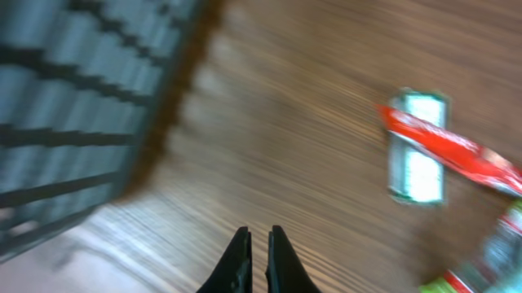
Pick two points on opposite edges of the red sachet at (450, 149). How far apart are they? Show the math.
True span ≈ 2.7 cm
Edge pixels: (444, 164), (458, 135)
Span in the image = sqrt((458 - 444)^2 + (164 - 135)^2) = 32 px
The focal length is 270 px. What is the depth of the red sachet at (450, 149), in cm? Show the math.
Distance = focal length * true span / span in the image = 270 * 2.7 / 32 = 22.8 cm
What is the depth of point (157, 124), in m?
0.280
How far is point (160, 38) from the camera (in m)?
0.231
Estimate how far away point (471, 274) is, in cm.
23.6
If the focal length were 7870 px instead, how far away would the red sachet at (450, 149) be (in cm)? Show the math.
Distance = focal length * true span / span in the image = 7870 * 2.7 / 32 = 664.0 cm
